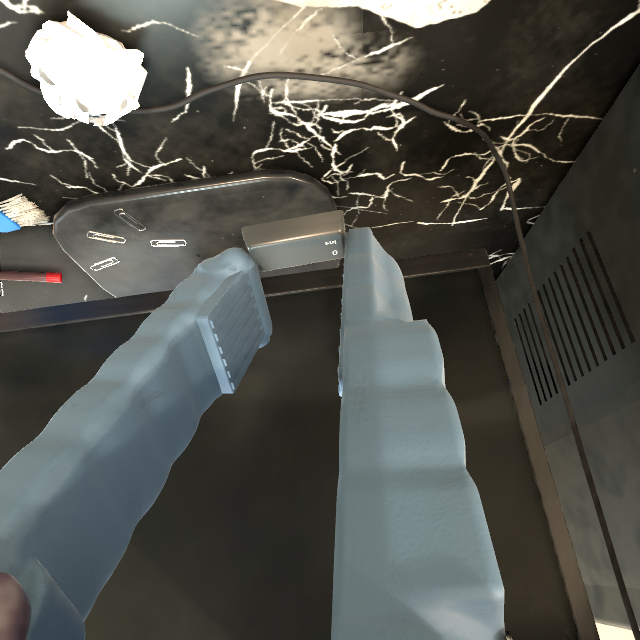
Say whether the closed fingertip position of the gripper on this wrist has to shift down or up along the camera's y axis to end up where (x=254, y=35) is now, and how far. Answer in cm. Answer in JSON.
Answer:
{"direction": "up", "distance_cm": 13.6}

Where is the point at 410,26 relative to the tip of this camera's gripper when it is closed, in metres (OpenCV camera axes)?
(0.038, -0.143, 0.077)

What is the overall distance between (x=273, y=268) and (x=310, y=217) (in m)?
0.025

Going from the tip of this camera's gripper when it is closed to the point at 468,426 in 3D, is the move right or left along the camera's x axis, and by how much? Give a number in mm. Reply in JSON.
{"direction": "right", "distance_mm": 88}

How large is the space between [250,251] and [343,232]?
34 mm

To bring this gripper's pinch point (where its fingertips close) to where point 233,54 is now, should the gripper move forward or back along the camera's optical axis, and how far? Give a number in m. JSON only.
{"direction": "forward", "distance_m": 0.081}

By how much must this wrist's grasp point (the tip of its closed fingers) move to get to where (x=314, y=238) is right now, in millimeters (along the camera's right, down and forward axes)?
(-14, -10, -21)

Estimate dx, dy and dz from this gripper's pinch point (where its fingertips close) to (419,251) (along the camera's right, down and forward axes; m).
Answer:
(0.085, -0.048, 0.280)

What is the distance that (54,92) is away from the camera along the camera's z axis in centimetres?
26.0

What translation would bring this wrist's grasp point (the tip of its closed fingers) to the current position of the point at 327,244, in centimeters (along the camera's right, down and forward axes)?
(-0.9, -0.8, -1.7)

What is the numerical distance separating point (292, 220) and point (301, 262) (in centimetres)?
1.7

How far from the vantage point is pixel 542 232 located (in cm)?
42.3

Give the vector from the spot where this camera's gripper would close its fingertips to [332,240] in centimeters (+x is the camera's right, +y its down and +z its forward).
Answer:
(-0.7, -0.9, -1.9)

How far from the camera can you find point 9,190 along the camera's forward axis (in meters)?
0.351

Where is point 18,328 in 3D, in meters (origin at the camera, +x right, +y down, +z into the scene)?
(-0.246, 0.007, 0.397)

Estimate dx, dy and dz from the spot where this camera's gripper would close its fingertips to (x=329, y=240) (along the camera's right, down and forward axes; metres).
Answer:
(-0.009, -0.009, -0.019)

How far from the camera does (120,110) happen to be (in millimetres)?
275

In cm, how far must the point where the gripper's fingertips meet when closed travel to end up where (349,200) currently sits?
21.8

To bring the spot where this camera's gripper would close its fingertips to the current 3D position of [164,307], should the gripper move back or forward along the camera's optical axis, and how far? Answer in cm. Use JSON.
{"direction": "back", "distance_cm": 3.7}

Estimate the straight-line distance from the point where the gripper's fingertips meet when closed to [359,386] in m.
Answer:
0.098
